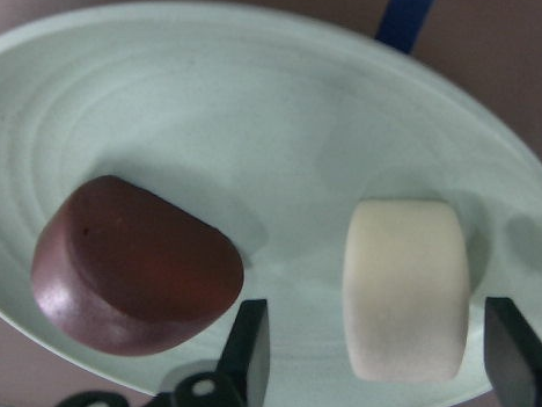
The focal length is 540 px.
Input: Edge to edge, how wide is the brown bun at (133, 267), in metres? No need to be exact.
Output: 0.06 m.
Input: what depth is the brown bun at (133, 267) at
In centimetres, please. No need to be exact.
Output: 16 cm.
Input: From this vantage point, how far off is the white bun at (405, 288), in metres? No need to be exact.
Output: 0.15 m.
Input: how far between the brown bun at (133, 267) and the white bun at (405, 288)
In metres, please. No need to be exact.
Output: 0.08 m.
